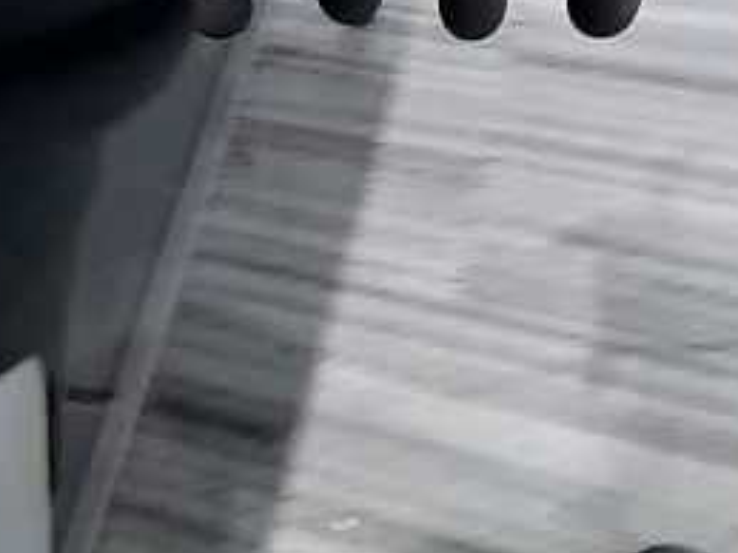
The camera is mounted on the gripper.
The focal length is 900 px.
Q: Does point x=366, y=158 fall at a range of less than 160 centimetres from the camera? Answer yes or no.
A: Yes
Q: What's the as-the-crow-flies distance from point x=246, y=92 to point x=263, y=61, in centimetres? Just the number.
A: 3.0
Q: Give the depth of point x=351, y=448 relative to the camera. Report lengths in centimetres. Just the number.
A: 61.7
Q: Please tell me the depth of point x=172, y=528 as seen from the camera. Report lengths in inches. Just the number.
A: 24.8
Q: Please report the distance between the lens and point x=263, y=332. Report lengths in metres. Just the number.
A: 0.648
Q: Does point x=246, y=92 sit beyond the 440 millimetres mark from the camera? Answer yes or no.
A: Yes
